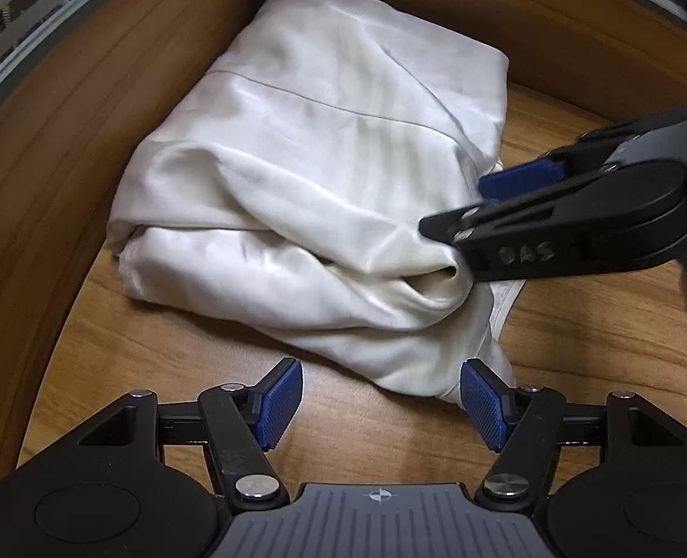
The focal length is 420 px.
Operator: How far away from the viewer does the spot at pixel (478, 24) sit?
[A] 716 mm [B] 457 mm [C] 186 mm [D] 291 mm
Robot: [D] 291 mm
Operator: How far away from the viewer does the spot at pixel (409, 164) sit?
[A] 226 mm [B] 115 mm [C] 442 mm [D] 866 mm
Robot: [A] 226 mm
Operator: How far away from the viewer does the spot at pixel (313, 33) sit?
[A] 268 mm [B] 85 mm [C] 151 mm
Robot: [A] 268 mm
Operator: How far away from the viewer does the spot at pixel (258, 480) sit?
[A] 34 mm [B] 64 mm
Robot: [B] 64 mm
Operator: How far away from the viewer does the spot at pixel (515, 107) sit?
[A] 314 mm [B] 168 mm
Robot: [A] 314 mm
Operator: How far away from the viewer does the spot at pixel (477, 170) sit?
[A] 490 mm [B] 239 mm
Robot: [B] 239 mm
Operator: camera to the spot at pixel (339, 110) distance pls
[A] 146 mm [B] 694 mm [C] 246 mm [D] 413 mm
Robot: [C] 246 mm
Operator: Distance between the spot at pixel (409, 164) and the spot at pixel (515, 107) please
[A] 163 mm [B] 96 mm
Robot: [A] 163 mm
